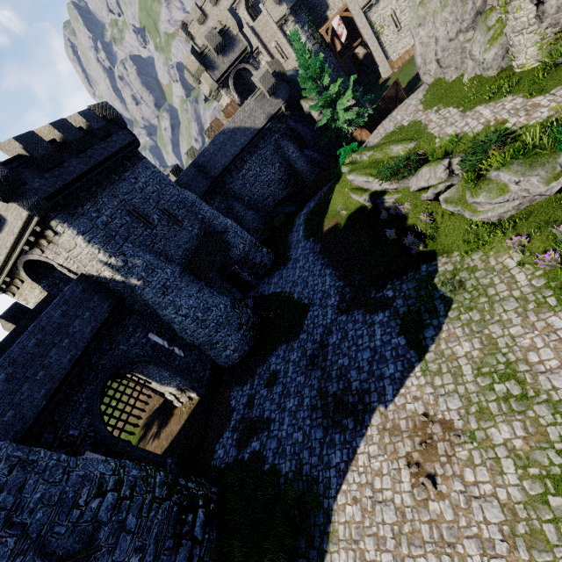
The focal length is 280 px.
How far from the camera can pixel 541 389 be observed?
25.7ft

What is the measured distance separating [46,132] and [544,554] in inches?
1011

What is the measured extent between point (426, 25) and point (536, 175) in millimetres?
17408

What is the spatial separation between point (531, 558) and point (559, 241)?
29.1ft

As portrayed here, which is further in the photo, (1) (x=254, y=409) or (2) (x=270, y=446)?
(1) (x=254, y=409)

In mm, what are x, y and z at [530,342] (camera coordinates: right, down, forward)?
(7703, 1882, 8664)

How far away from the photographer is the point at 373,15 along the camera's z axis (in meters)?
34.9

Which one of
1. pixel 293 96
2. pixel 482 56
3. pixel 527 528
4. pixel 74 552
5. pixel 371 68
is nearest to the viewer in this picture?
pixel 527 528

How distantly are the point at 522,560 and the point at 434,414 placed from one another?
3502mm

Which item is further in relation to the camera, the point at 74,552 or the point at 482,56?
the point at 482,56

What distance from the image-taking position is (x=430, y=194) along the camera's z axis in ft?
44.1

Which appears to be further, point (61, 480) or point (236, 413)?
point (236, 413)

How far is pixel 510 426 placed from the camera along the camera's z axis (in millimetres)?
7812

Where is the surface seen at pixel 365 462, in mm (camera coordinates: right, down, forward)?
(2964, 6342, 9828)

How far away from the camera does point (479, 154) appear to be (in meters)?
12.1

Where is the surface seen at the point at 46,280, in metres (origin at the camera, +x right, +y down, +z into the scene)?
(-15.52, -0.03, 18.64)

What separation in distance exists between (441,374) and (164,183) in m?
22.0

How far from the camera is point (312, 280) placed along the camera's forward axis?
19.6 metres

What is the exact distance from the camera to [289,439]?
13.0m

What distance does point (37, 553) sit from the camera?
9258 millimetres

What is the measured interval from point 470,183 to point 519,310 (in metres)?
6.04

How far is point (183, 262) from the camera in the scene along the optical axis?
19828mm

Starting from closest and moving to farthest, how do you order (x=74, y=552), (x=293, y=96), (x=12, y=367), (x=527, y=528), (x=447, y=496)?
(x=527, y=528)
(x=447, y=496)
(x=74, y=552)
(x=12, y=367)
(x=293, y=96)
